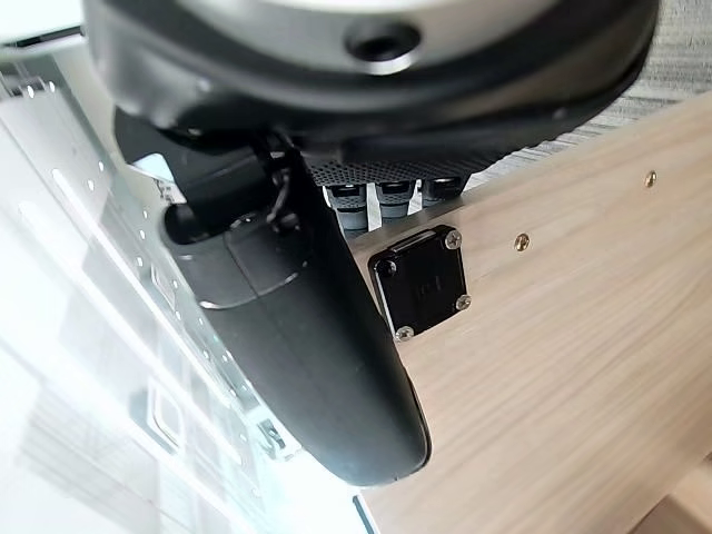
Need to know the nearer one: the spot at pixel 329,455 or the spot at pixel 414,130.
(1) the spot at pixel 329,455
(2) the spot at pixel 414,130
2
What's the depth to the spot at pixel 369,303?
(1) 0.038m
(2) 0.075m
2
Estimate the extra distance from the camera to the spot at pixel 324,203 compared with the spot at pixel 378,73.
0.021m.
